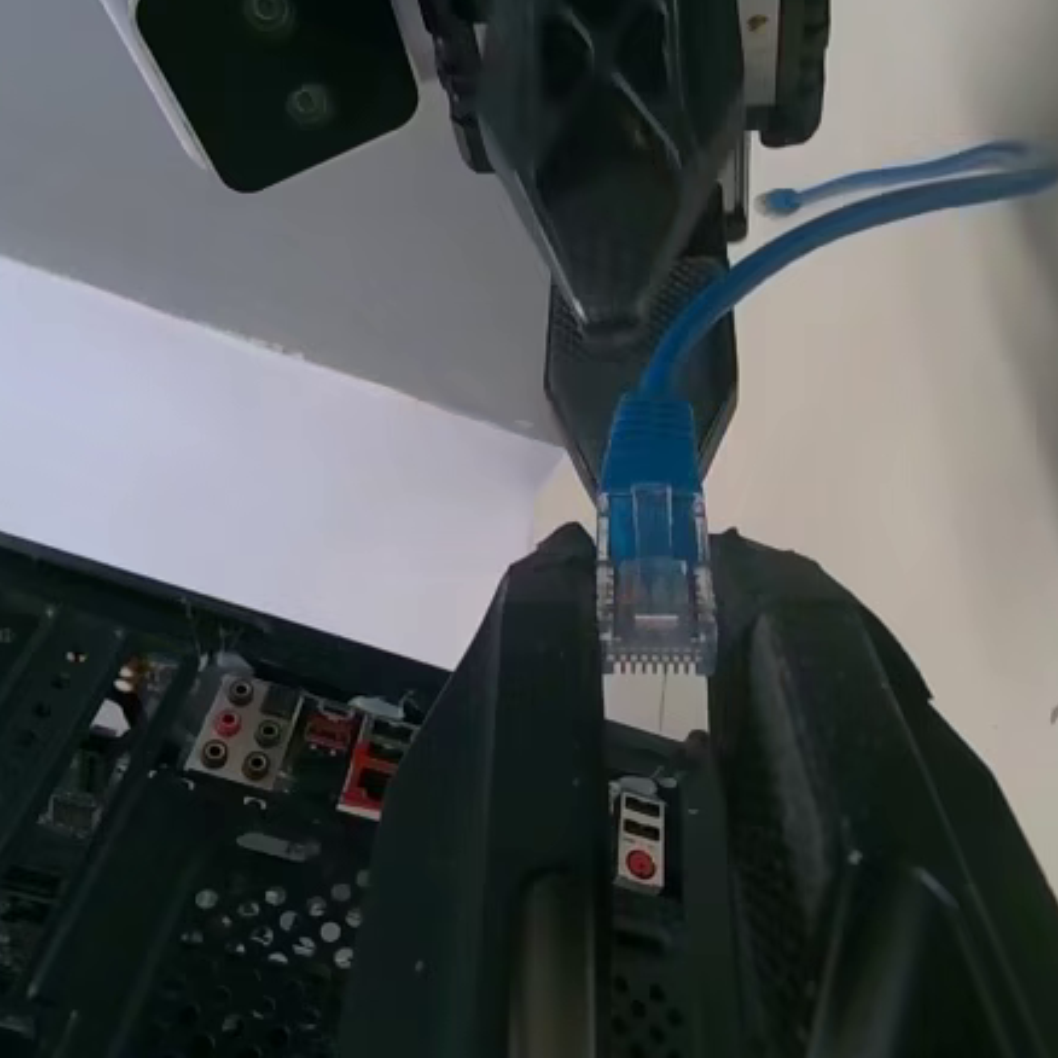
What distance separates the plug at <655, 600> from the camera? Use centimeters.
8 centimeters

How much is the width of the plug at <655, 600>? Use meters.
0.01 meters

